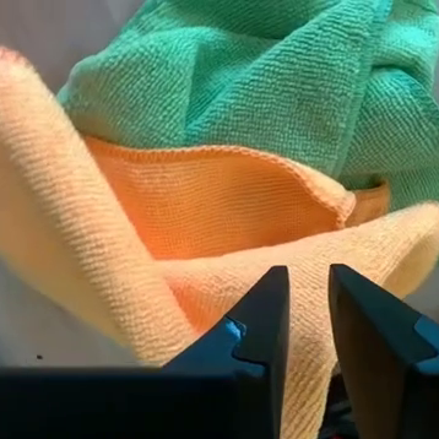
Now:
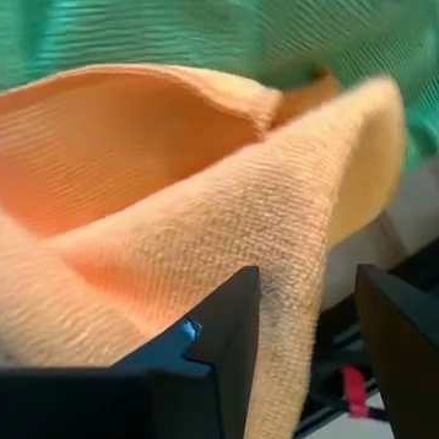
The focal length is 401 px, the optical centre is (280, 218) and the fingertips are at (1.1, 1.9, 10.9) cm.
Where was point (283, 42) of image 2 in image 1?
[364, 157]
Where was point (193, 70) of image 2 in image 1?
[300, 165]
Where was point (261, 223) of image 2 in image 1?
[320, 284]
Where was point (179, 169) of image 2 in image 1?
[268, 238]
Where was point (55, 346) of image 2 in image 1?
[162, 346]
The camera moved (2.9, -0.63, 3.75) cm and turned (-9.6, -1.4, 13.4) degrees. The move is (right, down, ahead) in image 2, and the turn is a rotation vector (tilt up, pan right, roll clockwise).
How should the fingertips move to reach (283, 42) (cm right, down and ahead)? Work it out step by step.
Same point in image 1: (364, 157)
Lens distortion: small
Corrected for the turn = (364, 157) rotated by (9.6, 1.4, -13.4) degrees = (353, 66)
Parallax in x = 353 − 283 = 70 px
Pixels from centre = 353 − 280 = 73 px
Depth = (focal length × move right − pixels from centre × move ahead) ÷ parallax = (401 × 2.9 − 73 × 3.75) ÷ 70 = (1162.9 − 273.75) ÷ 70 = 889.15 ÷ 70 = 12.7 cm
Right of the camera = (x − centre x) × depth ÷ focal length = (283 − 280) × 12.7 ÷ 401 = 0.1 cm
Down from the camera = (y − centre y) × depth ÷ focal length = (42 − 218) × 12.7 ÷ 401 = -5.6 cm
From the fingertips = (right, down, depth) − fingertips = (0.1, -5.6, 12.7) − (1.1, 1.9, 10.9) = (-1.0, -7.5, 1.8) cm
Would the fingertips close on that exact spot? no
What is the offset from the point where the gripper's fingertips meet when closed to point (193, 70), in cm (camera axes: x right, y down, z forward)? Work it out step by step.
Same point in image 1: (300, 165)
Lens distortion: small
Corrected for the turn = (300, 165) rotated by (9.6, 1.4, -13.4) degrees = (289, 90)
Parallax in x = 289 − 193 = 96 px
Pixels from centre = 289 − 280 = 9 px
Depth = (focal length × move right − pixels from centre × move ahead) ÷ parallax = (401 × 2.9 − 9 × 3.75) ÷ 96 = (1162.9 − 33.75) ÷ 96 = 1129.15 ÷ 96 = 11.8 cm
Right of the camera = (x − centre x) × depth ÷ focal length = (193 − 280) × 11.8 ÷ 401 = -2.6 cm
Down from the camera = (y − centre y) × depth ÷ focal length = (70 − 218) × 11.8 ÷ 401 = -4.4 cm
From the fingertips = (right, down, depth) − fingertips = (-2.6, -4.4, 11.8) − (1.1, 1.9, 10.9) = (-3.7, -6.3, 0.9) cm
Would the fingertips close on that exact spot? no
